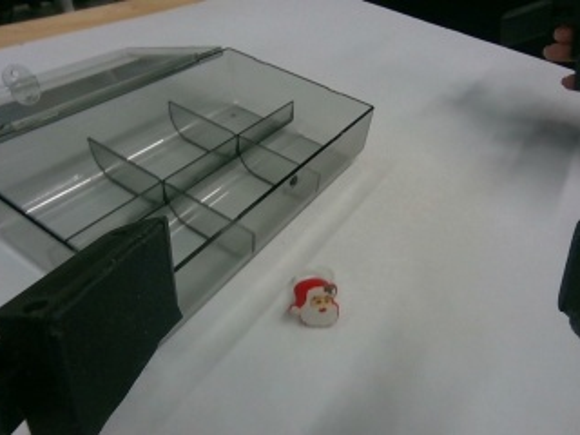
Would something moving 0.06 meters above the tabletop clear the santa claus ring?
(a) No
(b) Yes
b
